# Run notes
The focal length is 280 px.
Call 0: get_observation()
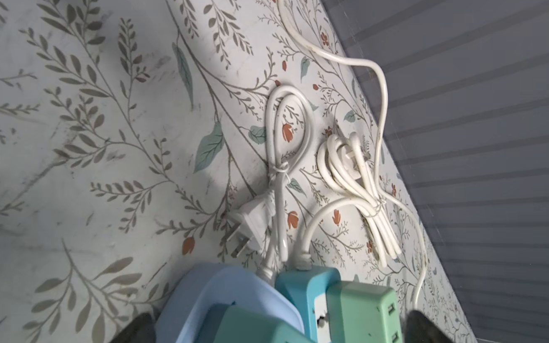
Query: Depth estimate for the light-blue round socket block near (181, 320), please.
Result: About 138mm.
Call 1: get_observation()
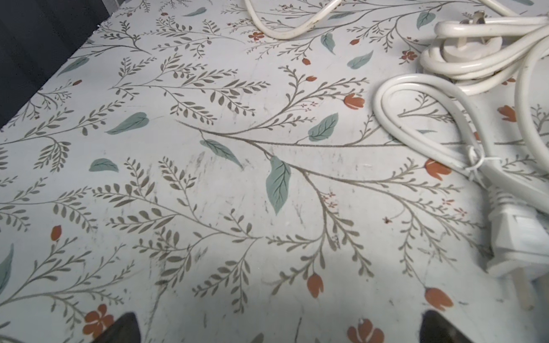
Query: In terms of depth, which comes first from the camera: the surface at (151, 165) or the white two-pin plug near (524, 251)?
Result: Should be the white two-pin plug near (524, 251).
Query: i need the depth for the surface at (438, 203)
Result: It's about 158mm away.
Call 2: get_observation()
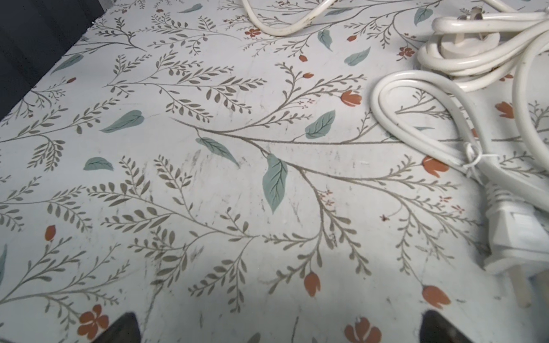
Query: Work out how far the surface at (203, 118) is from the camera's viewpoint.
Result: Its depth is about 214mm.
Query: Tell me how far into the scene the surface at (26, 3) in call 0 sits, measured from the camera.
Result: Roughly 131mm from the viewpoint.
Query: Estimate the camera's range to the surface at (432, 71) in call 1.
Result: It's 202mm away.
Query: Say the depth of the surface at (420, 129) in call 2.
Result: About 189mm from the camera.
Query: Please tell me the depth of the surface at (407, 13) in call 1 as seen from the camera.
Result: I'd say 278mm.
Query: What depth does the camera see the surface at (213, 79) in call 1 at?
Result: Close to 246mm.
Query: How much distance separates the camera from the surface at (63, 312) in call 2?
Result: 144mm.
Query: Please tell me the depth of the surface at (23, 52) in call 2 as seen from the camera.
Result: Depth: 289mm.
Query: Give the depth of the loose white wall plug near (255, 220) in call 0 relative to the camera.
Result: Around 193mm.
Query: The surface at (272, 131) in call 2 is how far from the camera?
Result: Roughly 200mm from the viewpoint.
